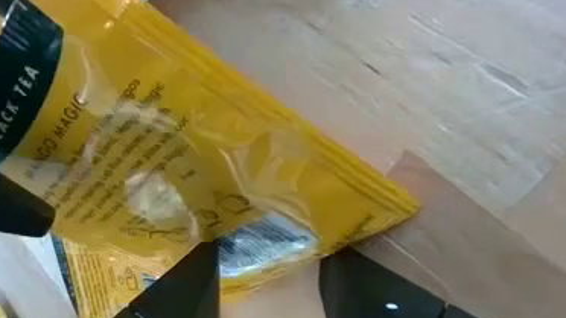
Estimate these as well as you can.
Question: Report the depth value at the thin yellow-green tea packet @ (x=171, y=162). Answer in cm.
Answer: 9.0 cm

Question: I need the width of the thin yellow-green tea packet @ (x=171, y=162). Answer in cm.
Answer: 6.8 cm

